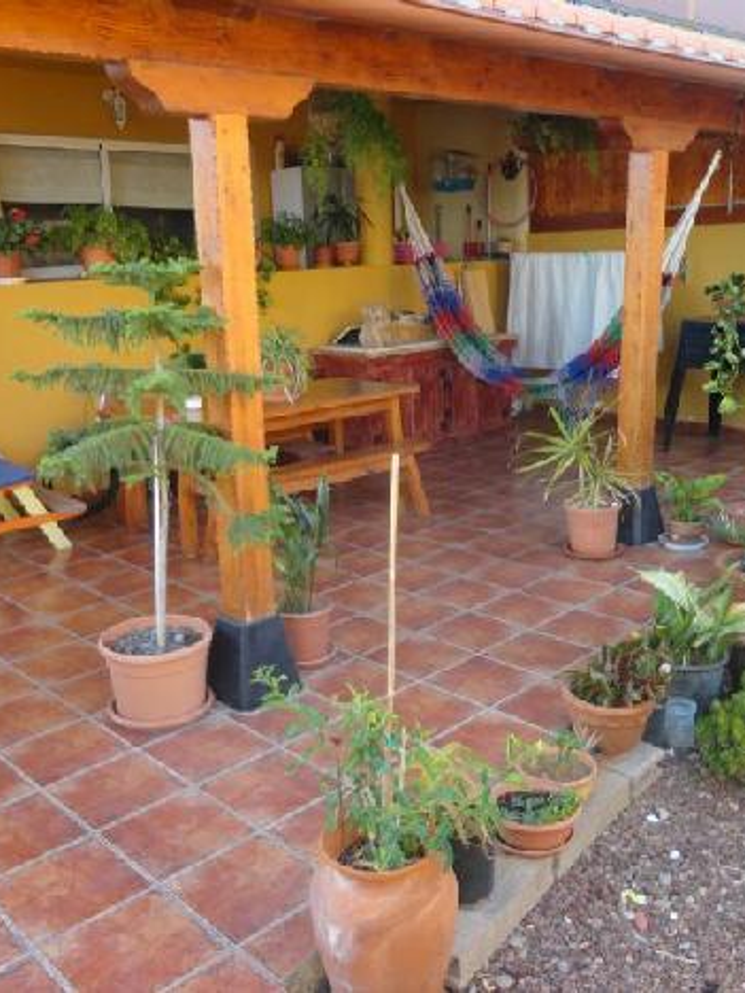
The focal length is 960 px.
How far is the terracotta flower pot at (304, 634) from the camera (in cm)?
322.7
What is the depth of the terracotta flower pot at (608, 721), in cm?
262.3
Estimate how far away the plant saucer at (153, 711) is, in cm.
286.7
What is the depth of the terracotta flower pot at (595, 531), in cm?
419.9
